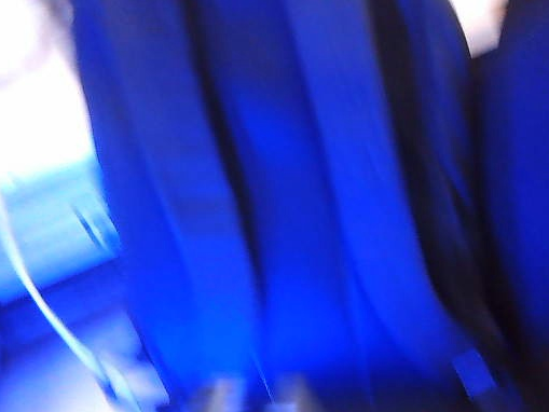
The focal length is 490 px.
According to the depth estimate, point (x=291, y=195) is 0.395 meters from the camera.
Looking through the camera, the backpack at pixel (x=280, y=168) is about 0.387 meters away.
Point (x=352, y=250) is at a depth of 0.404 meters.
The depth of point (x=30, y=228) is 1.320 meters.
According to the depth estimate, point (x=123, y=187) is 0.395 meters from the camera.
